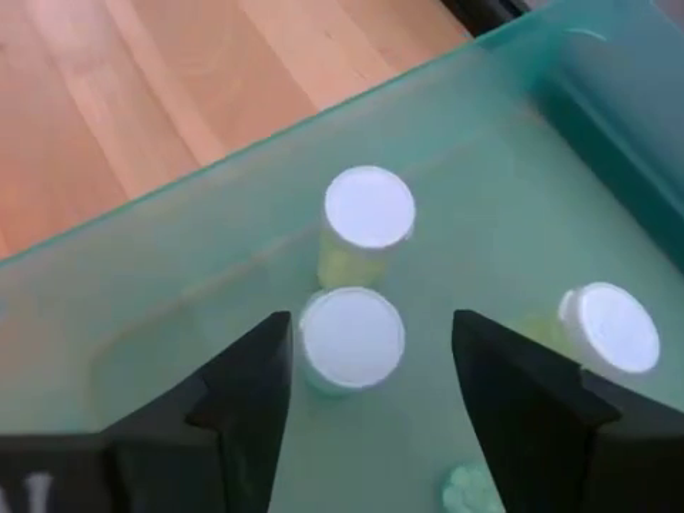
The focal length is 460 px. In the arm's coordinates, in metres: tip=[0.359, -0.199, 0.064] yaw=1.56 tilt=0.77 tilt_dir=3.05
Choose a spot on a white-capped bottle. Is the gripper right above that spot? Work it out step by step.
White-capped bottle: pixel (352, 338)
Where the gripper would land: (382, 337)
Offset right in the image ≈ -0.007 m
Offset up in the image ≈ 0.000 m
Image right, in the arm's axes = (cos(yaw), sin(yaw)) = (cos(1.56), sin(1.56)) = (0.011, 1.000)
Image up, in the arm's axes = (-sin(yaw), cos(yaw)) = (-1.000, 0.011)
Move = offset right × image right + offset up × image up = -0.007 × (0.011, 1.000) + 0.000 × (-1.000, 0.011) = (0.000, -0.007) m
New position = tip + move = (0.359, -0.199) + (0.000, -0.007) = (0.359, -0.206) m
Length of the move = √(0.000² + (-0.007)²) = 0.007 m
Lined up (within 0.02 m)? 0.007 < 0.02, so yes
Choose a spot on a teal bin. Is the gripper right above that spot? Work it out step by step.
Teal bin: pixel (624, 158)
Where the gripper would land: (382, 337)
Offset right in the image ≈ 0.120 m
Offset up in the image ≈ 0.094 m
Image right, in the arm's axes = (cos(yaw), sin(yaw)) = (cos(1.56), sin(1.56)) = (0.011, 1.000)
Image up, in the arm's axes = (-sin(yaw), cos(yaw)) = (-1.000, 0.011)
Move = offset right × image right + offset up × image up = 0.120 × (0.011, 1.000) + 0.094 × (-1.000, 0.011) = (-0.093, 0.121) m
New position = tip + move = (0.359, -0.199) + (-0.093, 0.121) = (0.266, -0.078) m
Length of the move = √((-0.093)² + 0.121²) = 0.153 m
Lined up (within 0.02 m)? 0.153 ≥ 0.02, so no
